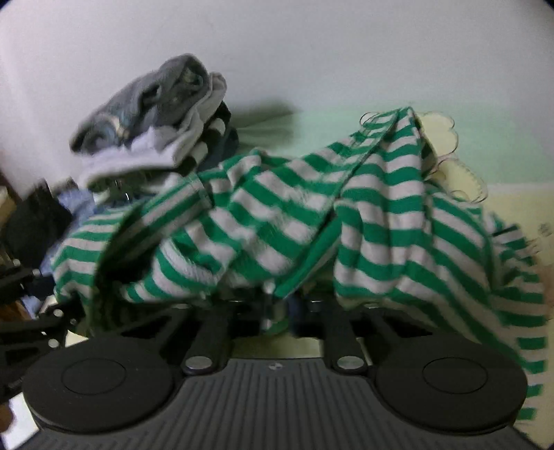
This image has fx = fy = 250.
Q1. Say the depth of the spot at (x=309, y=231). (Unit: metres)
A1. 0.117

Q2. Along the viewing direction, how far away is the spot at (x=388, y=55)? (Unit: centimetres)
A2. 29.3

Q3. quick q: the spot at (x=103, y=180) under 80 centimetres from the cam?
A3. Yep

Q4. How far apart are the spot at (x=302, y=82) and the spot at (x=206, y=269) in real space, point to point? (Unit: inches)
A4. 14.7

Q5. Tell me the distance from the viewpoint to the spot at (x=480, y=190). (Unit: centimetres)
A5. 19.3

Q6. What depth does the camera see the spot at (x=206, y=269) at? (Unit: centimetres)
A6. 11.6

